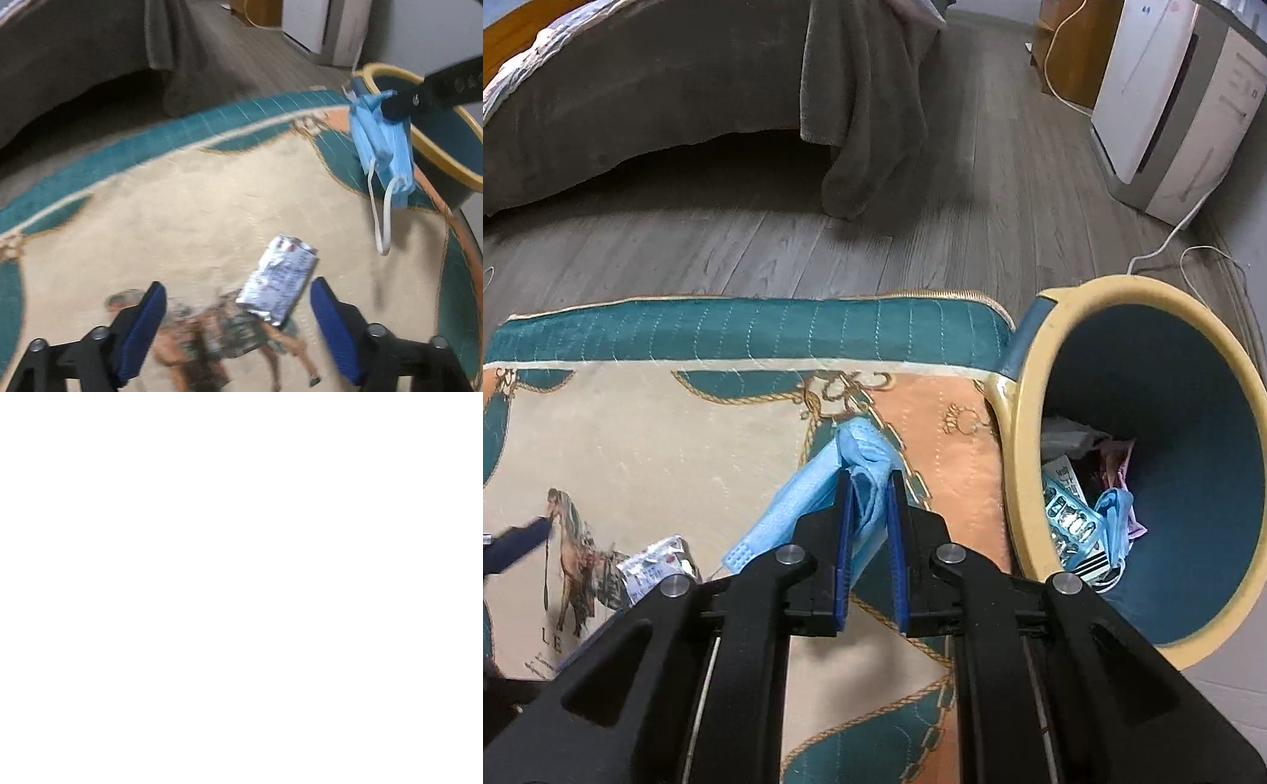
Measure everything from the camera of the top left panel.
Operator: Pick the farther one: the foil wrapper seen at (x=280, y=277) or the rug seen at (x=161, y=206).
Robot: The rug
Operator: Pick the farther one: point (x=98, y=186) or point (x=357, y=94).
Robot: Point (x=357, y=94)
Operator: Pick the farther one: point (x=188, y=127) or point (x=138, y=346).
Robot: Point (x=188, y=127)
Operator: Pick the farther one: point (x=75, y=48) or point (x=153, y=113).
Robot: Point (x=153, y=113)
